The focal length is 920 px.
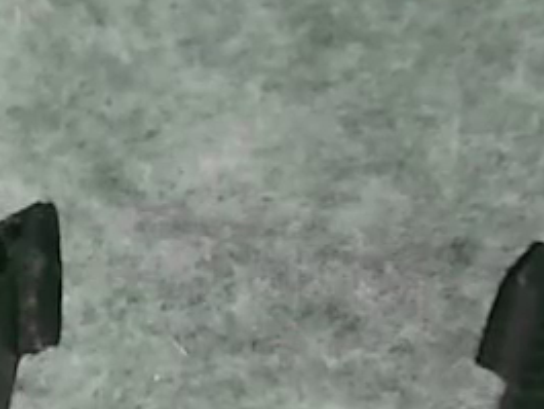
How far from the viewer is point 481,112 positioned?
123 mm

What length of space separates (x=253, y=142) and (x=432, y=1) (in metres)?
0.029

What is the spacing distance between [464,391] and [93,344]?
0.186ft

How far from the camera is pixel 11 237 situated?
11.3cm

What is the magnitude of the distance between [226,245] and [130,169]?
18 mm

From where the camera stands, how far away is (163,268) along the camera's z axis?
0.132m

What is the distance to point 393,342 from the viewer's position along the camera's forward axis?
0.144 metres

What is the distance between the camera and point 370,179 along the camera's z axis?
12.7 centimetres

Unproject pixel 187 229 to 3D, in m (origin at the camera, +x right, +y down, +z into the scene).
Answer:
(-0.012, 0.003, 0.129)

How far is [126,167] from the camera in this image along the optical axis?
0.402ft

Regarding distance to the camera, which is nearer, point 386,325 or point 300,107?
point 300,107

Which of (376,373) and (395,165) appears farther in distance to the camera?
(376,373)

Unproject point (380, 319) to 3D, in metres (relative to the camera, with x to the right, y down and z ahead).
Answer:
(0.015, 0.016, 0.141)

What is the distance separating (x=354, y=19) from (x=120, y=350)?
61 millimetres

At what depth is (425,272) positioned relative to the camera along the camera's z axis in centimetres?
13.7

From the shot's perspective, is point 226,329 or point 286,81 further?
point 226,329

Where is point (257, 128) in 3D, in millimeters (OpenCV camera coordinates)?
(-2, -10, 121)

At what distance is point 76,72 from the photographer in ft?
0.374

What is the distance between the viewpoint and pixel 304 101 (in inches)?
4.71

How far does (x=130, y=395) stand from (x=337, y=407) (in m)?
0.032
